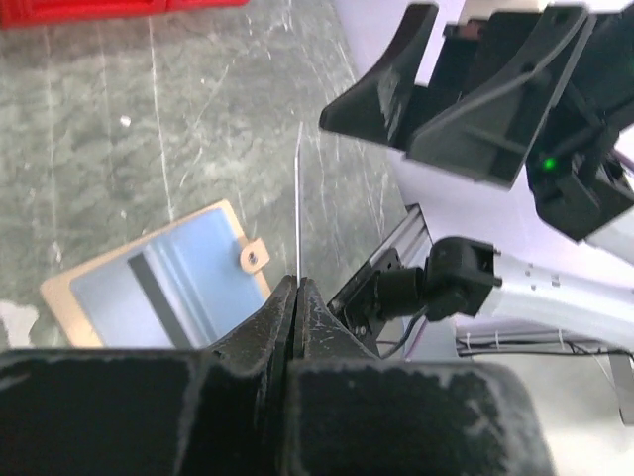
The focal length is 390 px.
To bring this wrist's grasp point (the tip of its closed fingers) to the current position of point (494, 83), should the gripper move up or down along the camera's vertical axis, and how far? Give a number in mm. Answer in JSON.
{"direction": "up", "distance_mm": 101}

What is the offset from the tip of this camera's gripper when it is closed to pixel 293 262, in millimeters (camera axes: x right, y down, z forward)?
(-24, 3, 247)

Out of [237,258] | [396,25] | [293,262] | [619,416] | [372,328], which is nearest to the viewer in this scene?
[237,258]

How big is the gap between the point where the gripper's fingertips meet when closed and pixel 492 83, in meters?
0.147

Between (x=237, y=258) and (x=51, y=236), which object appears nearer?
(x=51, y=236)

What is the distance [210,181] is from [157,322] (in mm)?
127

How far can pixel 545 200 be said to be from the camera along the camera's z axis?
320 millimetres

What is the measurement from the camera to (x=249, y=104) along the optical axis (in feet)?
1.280

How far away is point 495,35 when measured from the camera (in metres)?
0.241

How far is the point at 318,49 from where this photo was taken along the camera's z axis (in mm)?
550

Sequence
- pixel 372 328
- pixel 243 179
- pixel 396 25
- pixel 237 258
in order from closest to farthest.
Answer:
1. pixel 237 258
2. pixel 243 179
3. pixel 372 328
4. pixel 396 25

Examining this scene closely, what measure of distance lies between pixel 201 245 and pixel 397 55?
7.62 inches

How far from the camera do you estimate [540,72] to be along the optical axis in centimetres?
21.0

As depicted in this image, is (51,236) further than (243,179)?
No

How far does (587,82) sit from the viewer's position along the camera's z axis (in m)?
0.269

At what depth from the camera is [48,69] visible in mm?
234

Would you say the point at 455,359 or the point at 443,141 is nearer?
the point at 443,141

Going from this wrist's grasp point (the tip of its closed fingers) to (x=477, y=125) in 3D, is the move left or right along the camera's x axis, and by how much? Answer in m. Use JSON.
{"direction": "right", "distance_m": 0.085}

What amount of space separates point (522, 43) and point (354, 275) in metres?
0.324

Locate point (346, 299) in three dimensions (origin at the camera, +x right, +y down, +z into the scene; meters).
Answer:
(0.035, 0.069, 0.455)

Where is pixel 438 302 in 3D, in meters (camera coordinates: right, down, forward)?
(0.137, 0.070, 0.435)

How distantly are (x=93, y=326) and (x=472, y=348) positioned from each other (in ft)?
2.323

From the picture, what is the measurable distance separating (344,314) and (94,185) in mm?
285

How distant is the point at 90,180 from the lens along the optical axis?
24.2cm

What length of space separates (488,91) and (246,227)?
0.224 m

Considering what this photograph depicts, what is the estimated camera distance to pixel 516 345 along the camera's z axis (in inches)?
28.43

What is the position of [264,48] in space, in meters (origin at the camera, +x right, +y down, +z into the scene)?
(-0.058, -0.218, 0.436)
